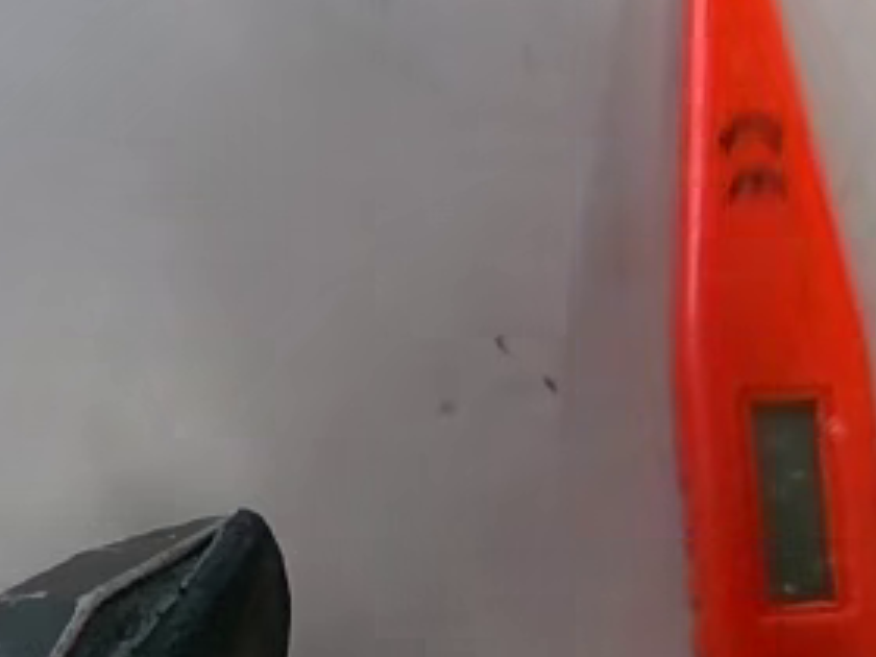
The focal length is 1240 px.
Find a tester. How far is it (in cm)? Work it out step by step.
Pixel: (777, 517)
Opposite edges: (678, 415), (874, 396)
Apparent span = √((874 − 678)² + (415 − 396)²) = 197 px
True span ≈ 1.6 cm
Distance = focal length × true span ÷ apparent span = 1240 × 1.6 ÷ 197 = 10.1 cm
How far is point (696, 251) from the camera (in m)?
0.105
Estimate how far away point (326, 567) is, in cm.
10.2
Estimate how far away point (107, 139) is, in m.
0.107
